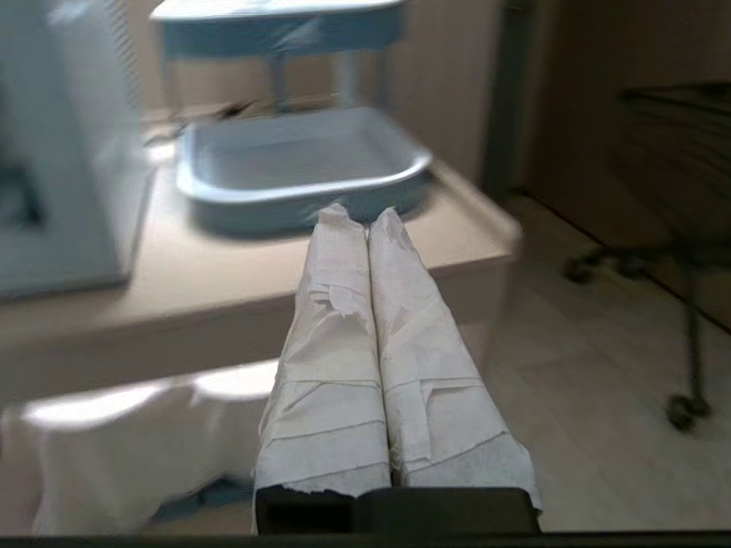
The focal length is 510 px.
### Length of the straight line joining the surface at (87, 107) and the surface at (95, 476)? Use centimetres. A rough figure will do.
roughly 56 centimetres

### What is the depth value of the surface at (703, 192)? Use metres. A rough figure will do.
Maybe 1.74 metres.

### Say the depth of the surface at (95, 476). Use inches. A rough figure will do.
That's 30 inches.

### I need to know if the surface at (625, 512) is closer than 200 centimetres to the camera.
Yes

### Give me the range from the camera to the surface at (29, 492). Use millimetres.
Estimated at 866 millimetres.

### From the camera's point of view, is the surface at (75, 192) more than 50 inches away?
No

